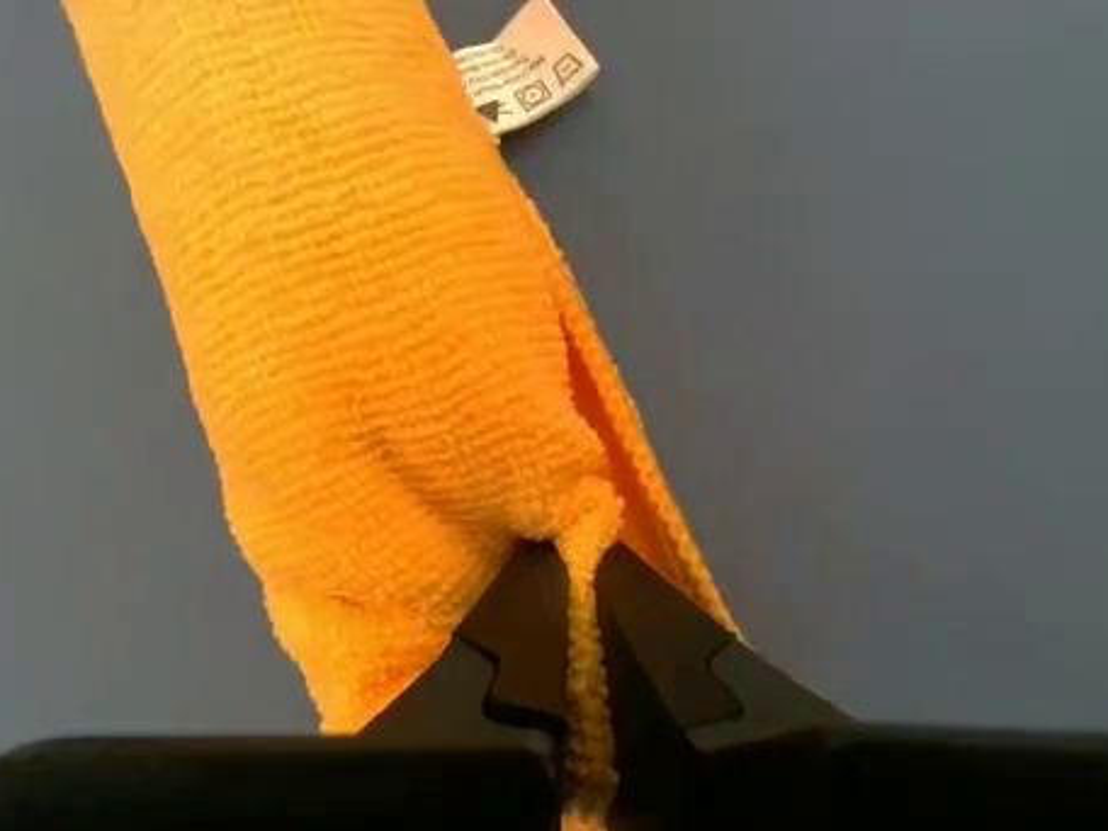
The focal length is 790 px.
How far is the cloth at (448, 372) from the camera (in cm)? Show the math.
Actual span ≈ 5.6 cm
Edges: (222, 475), (587, 309)
Apparent span = √((587 − 222)² + (475 − 309)²) = 401 px
Depth = focal length × actual span / apparent span = 790 × 5.6 / 401 = 11.0 cm
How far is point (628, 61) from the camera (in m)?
0.14
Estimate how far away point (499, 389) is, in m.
0.10
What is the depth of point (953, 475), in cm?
10.9
